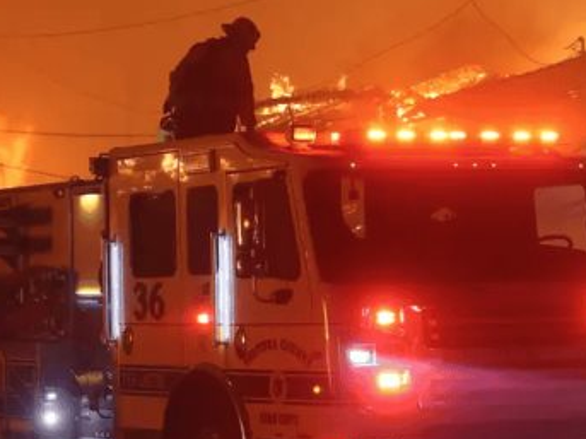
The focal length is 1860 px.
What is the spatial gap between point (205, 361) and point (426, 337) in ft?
6.20

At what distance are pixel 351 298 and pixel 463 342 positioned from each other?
0.78m

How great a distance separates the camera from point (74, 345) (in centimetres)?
1490

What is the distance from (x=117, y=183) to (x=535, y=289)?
11.7ft

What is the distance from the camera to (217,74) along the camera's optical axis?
13.9 metres

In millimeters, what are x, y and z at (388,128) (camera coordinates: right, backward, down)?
(644, -12545, -609)

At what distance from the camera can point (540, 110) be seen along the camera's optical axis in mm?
45413

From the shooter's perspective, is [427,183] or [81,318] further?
[81,318]

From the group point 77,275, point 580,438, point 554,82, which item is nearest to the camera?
point 580,438

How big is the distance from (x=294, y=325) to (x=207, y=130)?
93.5 inches

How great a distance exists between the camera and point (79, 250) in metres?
14.8

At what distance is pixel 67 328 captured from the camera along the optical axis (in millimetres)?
14810

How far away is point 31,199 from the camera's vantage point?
1550 cm

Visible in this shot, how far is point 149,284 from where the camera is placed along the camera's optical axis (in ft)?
44.8

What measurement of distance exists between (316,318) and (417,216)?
102 centimetres

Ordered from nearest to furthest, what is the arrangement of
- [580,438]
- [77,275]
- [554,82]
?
[580,438], [77,275], [554,82]

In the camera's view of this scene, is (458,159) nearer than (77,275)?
Yes

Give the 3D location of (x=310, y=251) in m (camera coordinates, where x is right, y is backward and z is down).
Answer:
(0.11, -11.92, 0.21)

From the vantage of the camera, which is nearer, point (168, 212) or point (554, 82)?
point (168, 212)

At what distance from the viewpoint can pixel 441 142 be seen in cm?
1262

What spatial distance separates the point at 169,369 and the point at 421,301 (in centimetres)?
233

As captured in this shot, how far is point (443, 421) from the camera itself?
38.5 feet

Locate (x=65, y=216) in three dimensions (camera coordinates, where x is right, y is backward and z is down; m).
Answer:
(-1.84, -15.04, -0.03)
